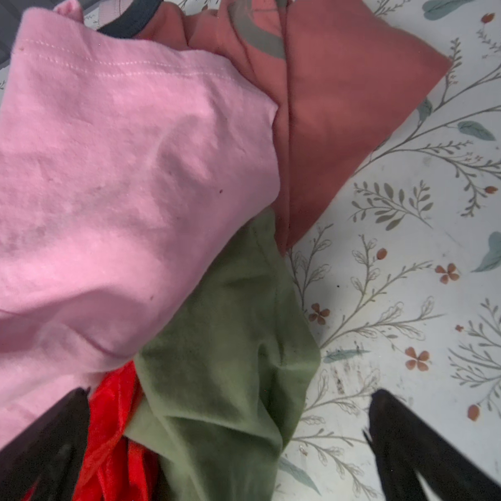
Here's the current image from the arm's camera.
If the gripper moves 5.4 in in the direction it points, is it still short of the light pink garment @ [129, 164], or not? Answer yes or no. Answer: no
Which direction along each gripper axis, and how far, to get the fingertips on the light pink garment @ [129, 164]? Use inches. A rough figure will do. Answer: left 2, up 2, forward 3
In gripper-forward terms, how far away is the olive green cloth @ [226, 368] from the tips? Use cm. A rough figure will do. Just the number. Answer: 4
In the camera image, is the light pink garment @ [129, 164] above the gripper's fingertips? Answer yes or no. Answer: yes
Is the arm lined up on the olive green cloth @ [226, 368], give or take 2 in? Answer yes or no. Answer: yes
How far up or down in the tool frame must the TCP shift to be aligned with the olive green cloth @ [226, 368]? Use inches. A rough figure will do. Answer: down 1
